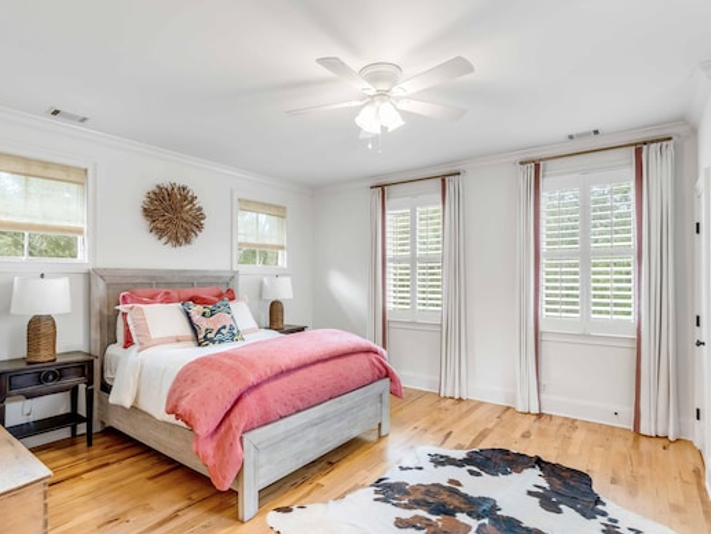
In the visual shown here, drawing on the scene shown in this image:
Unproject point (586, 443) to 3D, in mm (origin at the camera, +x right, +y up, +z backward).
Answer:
(1868, -1442, -3548)

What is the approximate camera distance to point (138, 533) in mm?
2151

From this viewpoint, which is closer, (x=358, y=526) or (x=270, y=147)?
(x=358, y=526)

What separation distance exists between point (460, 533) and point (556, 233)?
2.98 m

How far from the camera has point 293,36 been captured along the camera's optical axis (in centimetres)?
220

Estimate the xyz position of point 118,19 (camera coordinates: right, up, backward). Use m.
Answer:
(-1.18, 1.23, -2.02)

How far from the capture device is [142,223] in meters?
3.94

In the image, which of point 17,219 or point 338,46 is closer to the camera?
point 338,46

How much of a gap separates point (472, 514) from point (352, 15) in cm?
274

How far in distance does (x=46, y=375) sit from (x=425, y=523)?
2.76 meters

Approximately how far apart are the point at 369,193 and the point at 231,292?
87.7 inches

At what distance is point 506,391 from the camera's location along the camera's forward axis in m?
4.50

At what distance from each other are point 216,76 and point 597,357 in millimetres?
4000

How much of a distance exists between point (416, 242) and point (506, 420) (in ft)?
7.04

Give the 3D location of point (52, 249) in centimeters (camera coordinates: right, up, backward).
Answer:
(-256, 14, -336)

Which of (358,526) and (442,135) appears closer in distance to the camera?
(358,526)

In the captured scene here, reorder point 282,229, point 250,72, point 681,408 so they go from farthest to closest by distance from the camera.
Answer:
point 282,229 → point 681,408 → point 250,72

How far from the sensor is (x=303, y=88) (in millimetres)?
2829

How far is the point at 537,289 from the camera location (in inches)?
168

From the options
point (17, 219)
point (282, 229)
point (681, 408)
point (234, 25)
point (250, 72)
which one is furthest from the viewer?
point (282, 229)

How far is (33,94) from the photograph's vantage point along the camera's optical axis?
277 cm

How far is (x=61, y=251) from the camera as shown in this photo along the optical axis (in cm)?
342

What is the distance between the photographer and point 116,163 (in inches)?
147
